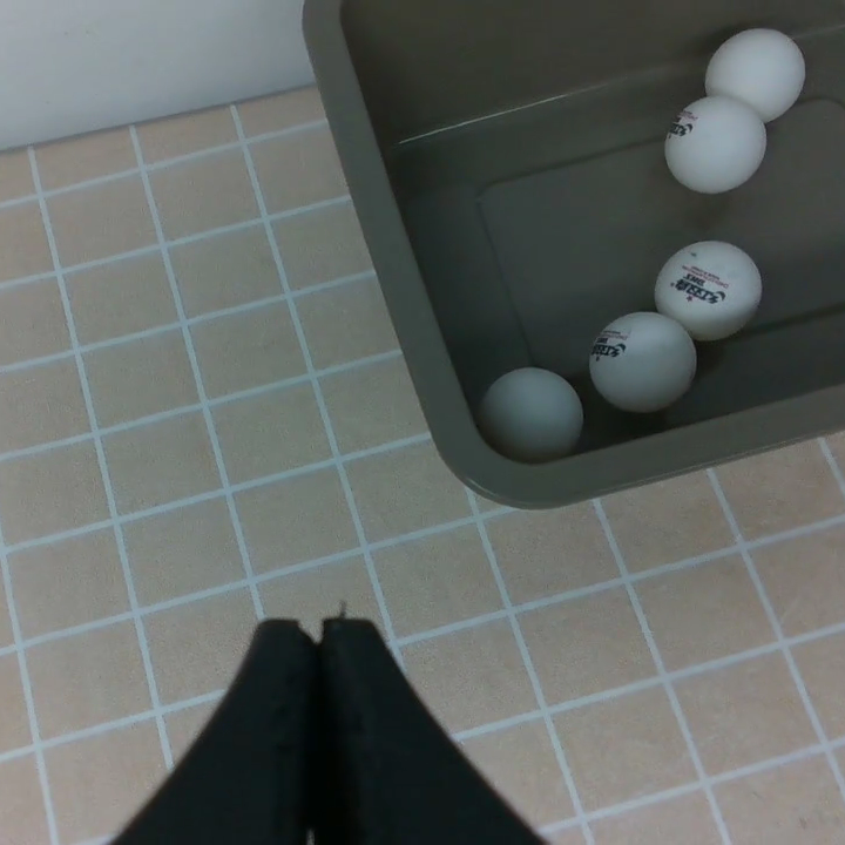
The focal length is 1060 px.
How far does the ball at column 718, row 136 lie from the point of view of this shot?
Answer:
43.8 centimetres, roughly.
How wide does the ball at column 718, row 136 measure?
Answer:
Approximately 3.9 centimetres.
